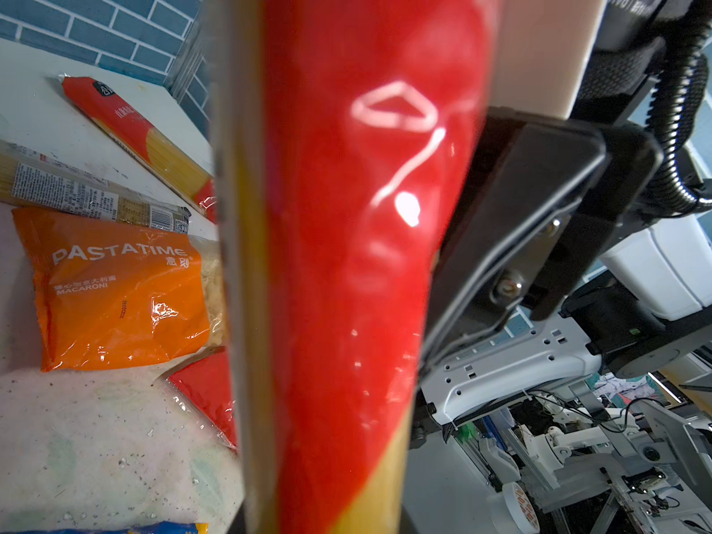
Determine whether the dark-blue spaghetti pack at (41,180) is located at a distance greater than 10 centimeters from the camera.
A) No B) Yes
B)
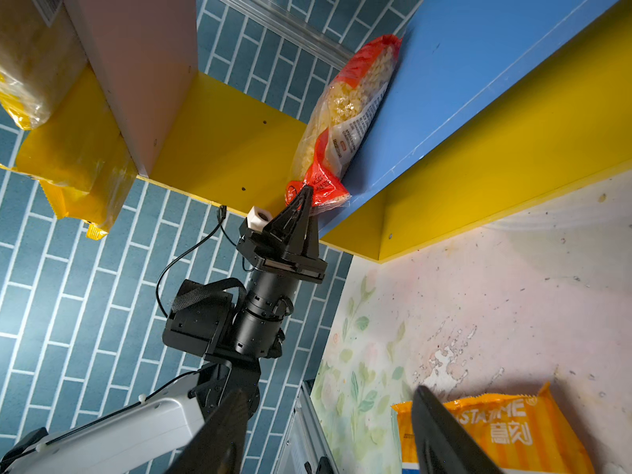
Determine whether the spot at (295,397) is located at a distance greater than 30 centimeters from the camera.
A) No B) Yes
B)
